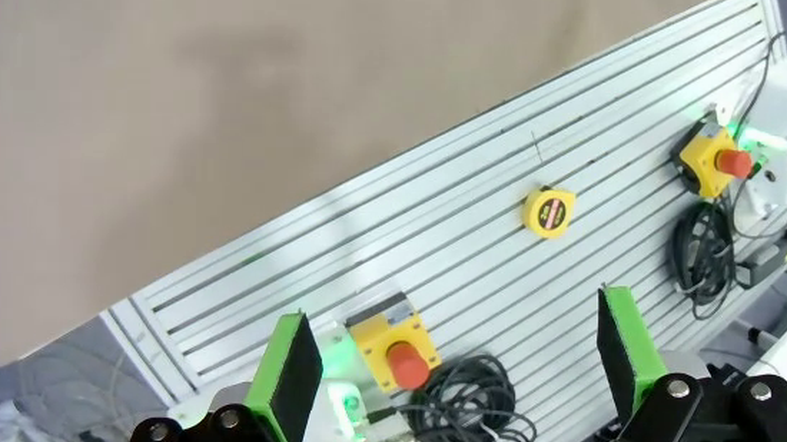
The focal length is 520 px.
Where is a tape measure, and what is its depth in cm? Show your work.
Position in the image: (548, 208)
Endpoints: (541, 236), (553, 189)
Apparent size = √((553 − 541)² + (236 − 189)²) = 49 px
Real size ≈ 5.8 cm
Distance from the camera = focal length × real size ÷ apparent size = 520 × 5.8 ÷ 49 = 61.6 cm
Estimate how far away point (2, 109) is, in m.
0.28
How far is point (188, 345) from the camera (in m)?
0.50
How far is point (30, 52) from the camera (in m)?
0.28
